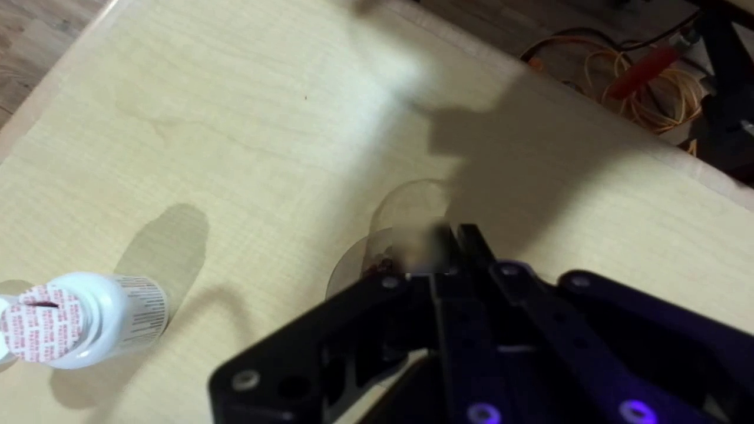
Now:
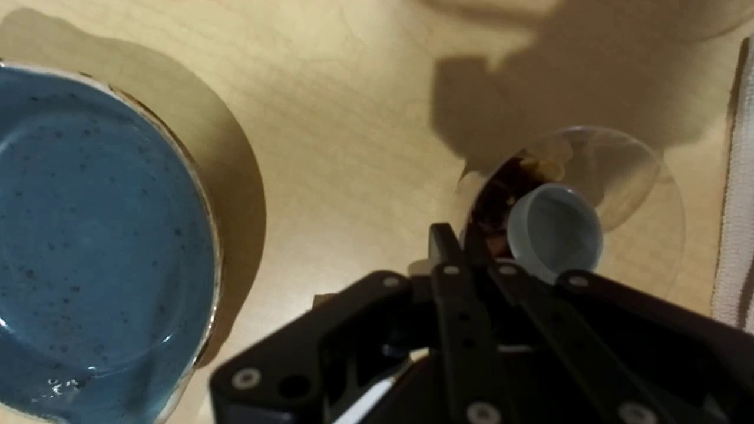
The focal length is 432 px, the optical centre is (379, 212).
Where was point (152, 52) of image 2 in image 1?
out of view
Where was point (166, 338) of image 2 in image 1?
out of view
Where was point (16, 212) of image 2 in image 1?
out of view
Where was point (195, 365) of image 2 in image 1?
out of view
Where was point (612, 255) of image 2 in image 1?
out of view
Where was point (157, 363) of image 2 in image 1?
out of view
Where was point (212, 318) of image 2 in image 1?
out of view
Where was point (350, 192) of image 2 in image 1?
out of view
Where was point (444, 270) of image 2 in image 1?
on the gripper
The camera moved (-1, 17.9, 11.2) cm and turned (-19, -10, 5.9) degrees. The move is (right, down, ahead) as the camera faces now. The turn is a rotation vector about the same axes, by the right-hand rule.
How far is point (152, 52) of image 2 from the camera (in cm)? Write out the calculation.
Match in image 1: out of view, so can't triangulate
Estimated depth ≈ 23.2 cm
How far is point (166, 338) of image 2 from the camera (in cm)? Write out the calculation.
Match in image 1: out of view, so can't triangulate
Estimated depth ≈ 24.3 cm
